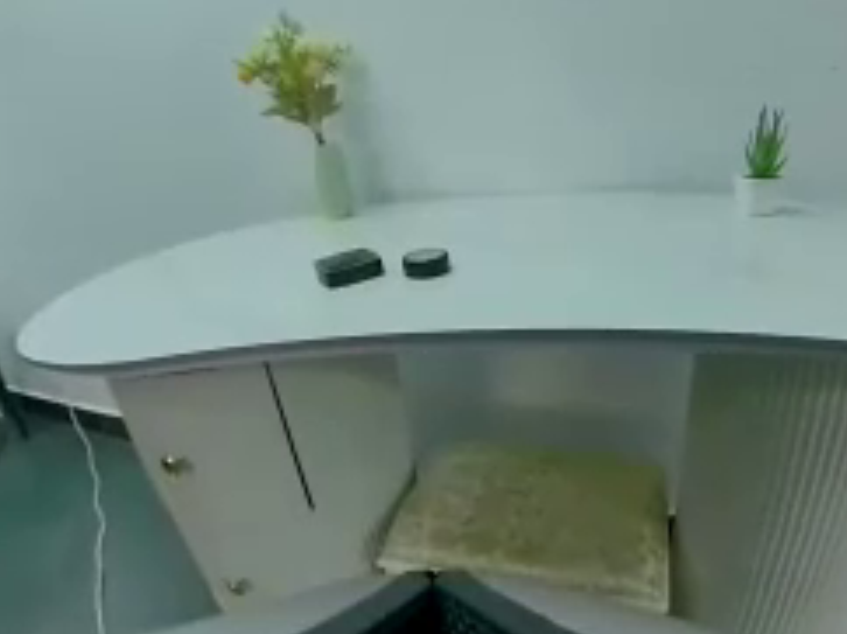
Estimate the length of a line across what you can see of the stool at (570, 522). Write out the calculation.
Physical span ~ 36.0 cm
Endpoints: (400, 499), (671, 536)
Span in pixels = sqrt((671 - 400)**2 + (536 - 499)**2) = 274 px
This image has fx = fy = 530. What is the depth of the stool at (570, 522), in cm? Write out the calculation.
Distance = focal length * physical span / span in pixels = 530 * 36.0 / 274 = 69.6 cm
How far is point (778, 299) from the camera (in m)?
0.42
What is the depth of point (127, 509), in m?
1.40
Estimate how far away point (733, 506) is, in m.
0.52
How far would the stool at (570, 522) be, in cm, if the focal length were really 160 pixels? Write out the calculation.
Distance = focal length * physical span / span in pixels = 160 * 36.0 / 274 = 21.0 cm
